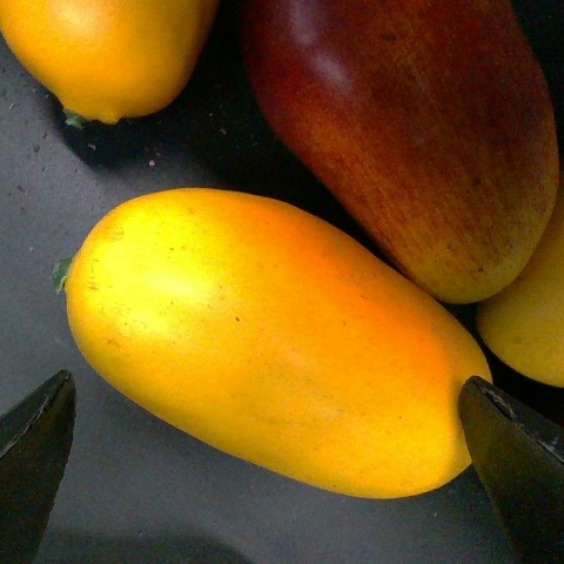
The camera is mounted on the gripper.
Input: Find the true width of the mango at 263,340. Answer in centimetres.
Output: Roughly 5.5 cm.
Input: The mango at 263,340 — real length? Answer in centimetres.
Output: It's 9.2 cm long.
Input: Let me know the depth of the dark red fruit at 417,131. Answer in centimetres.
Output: Approximately 9.4 cm.
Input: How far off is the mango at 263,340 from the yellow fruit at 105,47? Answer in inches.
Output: That's roughly 2.6 in.
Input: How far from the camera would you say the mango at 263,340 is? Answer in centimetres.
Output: 9.1 cm or so.
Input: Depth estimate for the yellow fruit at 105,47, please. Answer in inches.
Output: It's about 3.7 in away.
